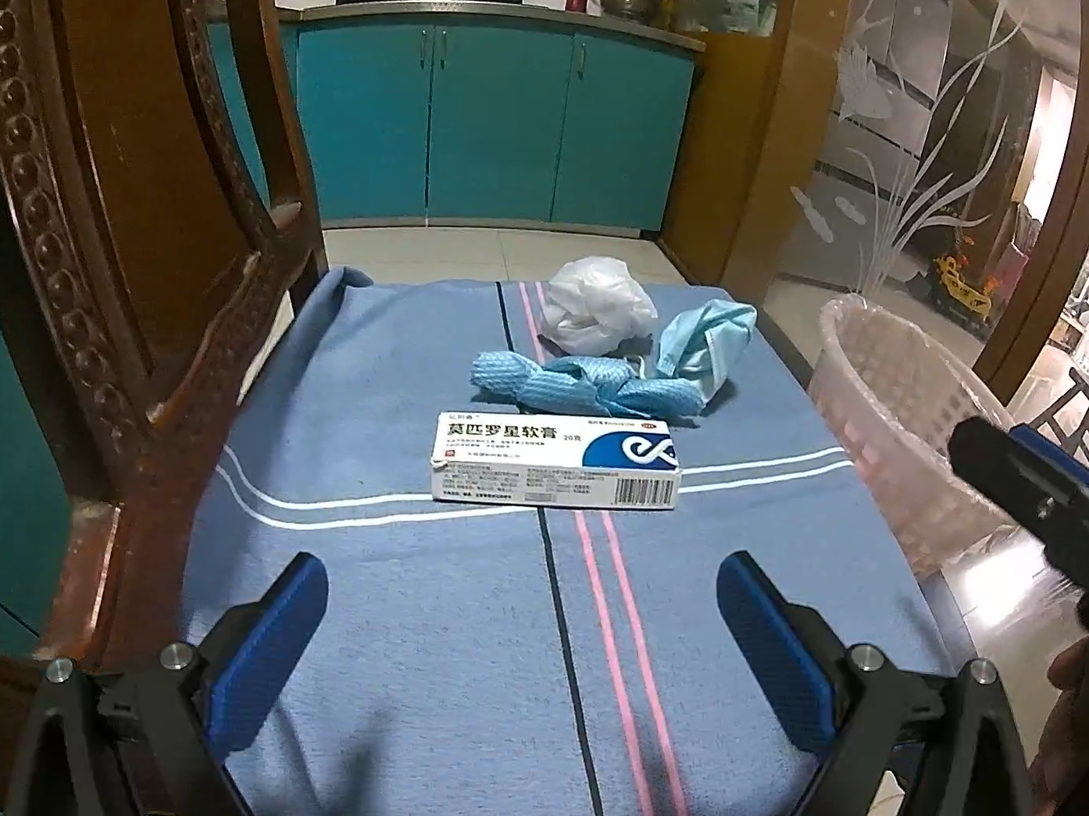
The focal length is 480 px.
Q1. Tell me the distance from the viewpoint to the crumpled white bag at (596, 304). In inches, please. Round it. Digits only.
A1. 12

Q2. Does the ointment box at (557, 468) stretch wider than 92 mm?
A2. No

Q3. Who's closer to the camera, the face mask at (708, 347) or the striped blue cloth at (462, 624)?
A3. striped blue cloth

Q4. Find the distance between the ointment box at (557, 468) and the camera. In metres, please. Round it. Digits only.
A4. 0.24

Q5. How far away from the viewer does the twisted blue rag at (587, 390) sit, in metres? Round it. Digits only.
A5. 0.28

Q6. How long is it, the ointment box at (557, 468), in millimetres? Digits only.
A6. 133

